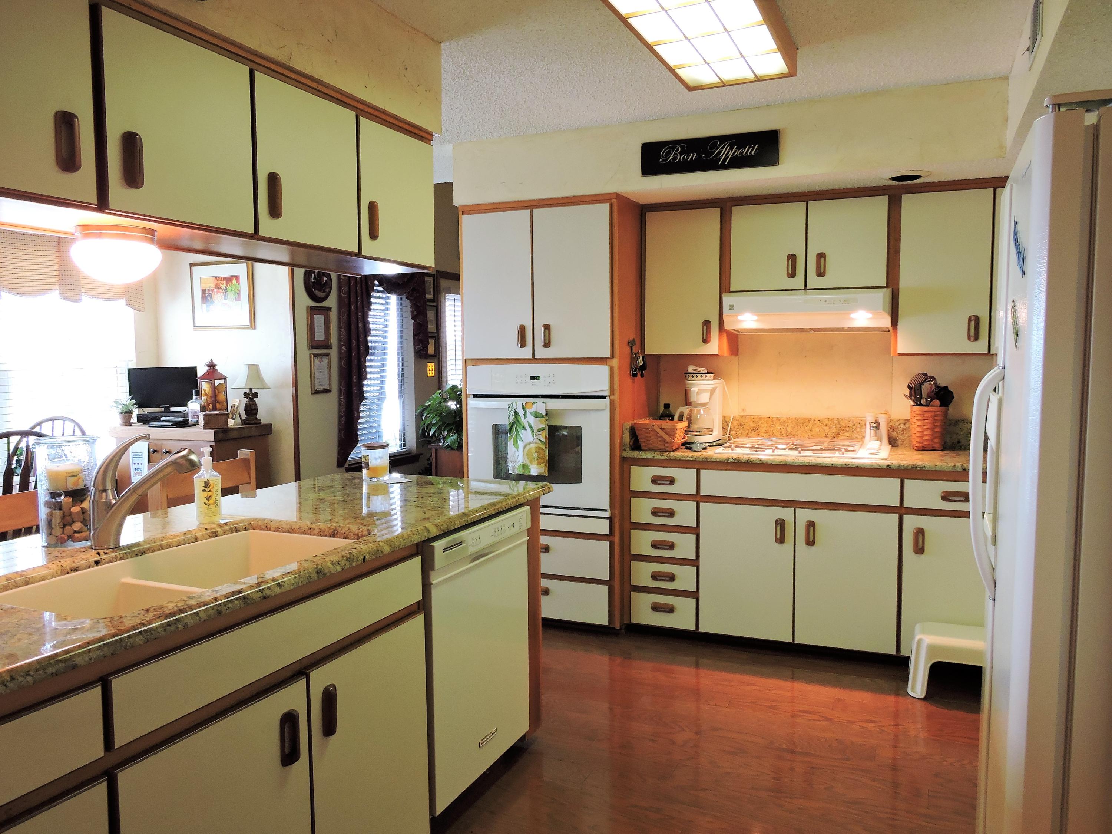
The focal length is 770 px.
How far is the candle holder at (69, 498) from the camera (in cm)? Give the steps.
Endpoints: (64, 436), (67, 547)
Actual size: about 27.3 cm
Size in the image = sqrt((67 - 64)^2 + (547 - 436)^2) = 111 px
Depth = focal length * actual size / size in the image = 770 * 27.3 / 111 = 189.4 cm
